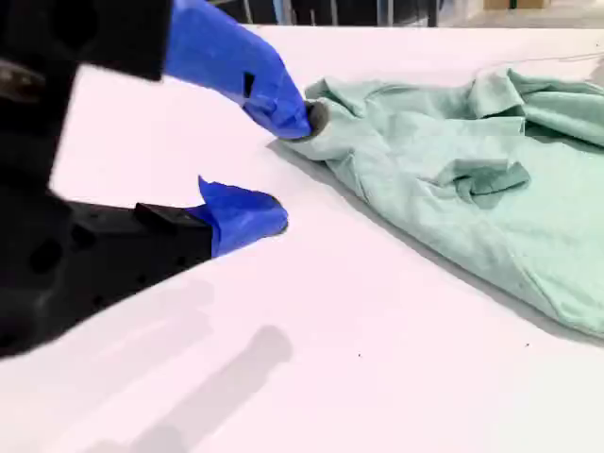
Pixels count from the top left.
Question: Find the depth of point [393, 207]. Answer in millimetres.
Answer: roughly 205 mm

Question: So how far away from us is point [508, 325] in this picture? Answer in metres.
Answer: roughly 0.16 m

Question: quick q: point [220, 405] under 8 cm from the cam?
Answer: no

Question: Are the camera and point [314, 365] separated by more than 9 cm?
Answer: yes

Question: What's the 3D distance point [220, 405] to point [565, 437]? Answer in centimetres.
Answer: roughly 11 cm

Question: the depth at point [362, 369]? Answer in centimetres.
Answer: roughly 15 cm

